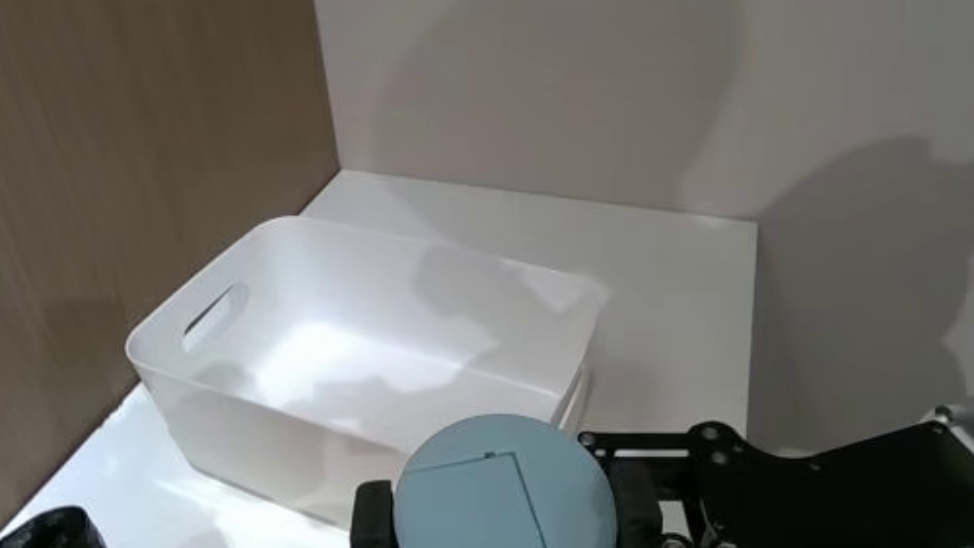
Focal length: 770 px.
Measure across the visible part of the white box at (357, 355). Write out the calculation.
Physical span ≈ 21.9 cm
Edge pixels: (325, 516), (383, 233)
Span in pixels = sqrt((383 - 325)^2 + (516 - 233)^2) = 289 px
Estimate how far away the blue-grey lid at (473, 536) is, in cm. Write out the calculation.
Physical span ≈ 4.9 cm
Edge pixels: (397, 536), (615, 536)
Span in pixels = 615 - 397 = 218 px
Depth = focal length * physical span / span in pixels = 770 * 4.9 / 218 = 17.3 cm
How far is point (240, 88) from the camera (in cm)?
72.9
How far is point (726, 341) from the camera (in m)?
0.666
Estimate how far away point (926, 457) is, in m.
0.251
